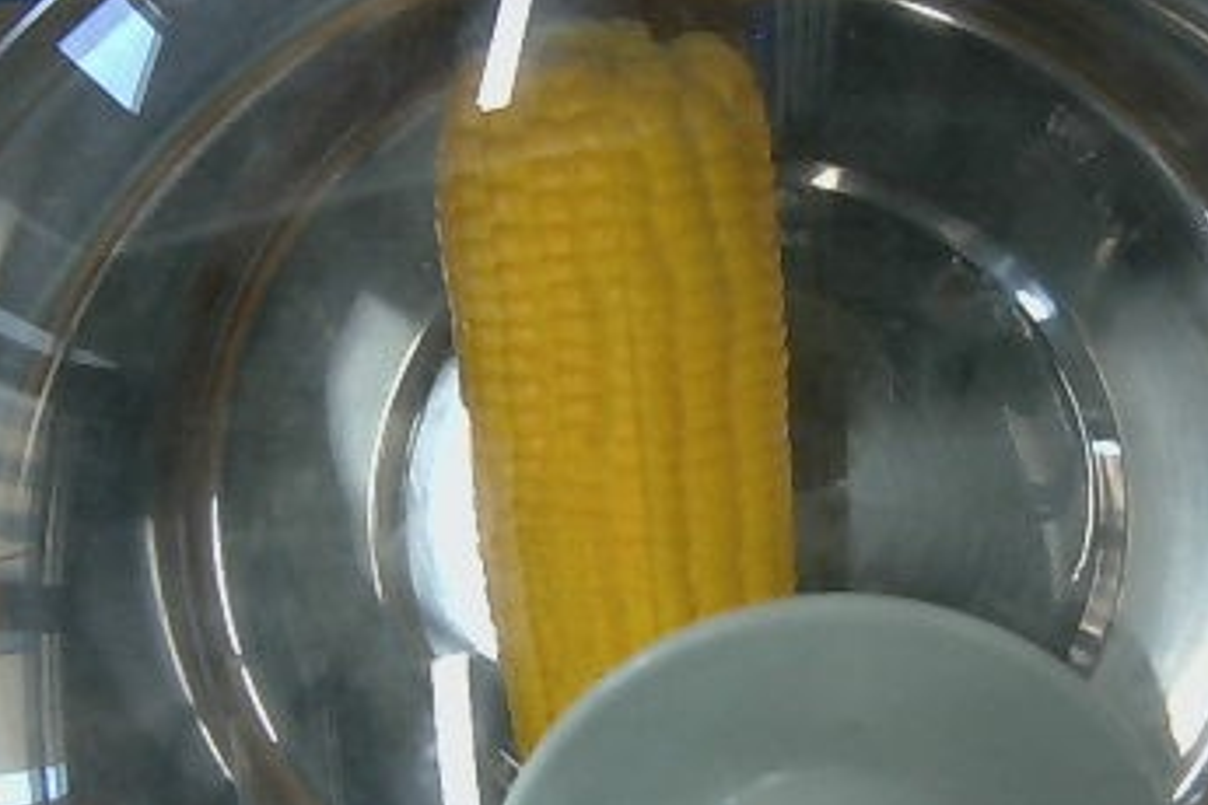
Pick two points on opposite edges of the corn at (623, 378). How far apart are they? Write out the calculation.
Real size ≈ 4.6 cm
Opposite edges: (468, 398), (781, 359)
Apparent size = √((781 − 468)² + (398 − 359)²) = 315 px
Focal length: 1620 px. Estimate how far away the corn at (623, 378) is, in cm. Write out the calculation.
Distance from the camera = focal length × real size ÷ apparent size = 1620 × 4.6 ÷ 315 = 23.7 cm
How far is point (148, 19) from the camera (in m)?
0.181
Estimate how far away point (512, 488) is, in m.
0.239
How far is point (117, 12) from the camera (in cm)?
17.8
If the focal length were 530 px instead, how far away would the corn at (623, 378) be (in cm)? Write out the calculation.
Distance from the camera = focal length × real size ÷ apparent size = 530 × 4.6 ÷ 315 = 7.7 cm
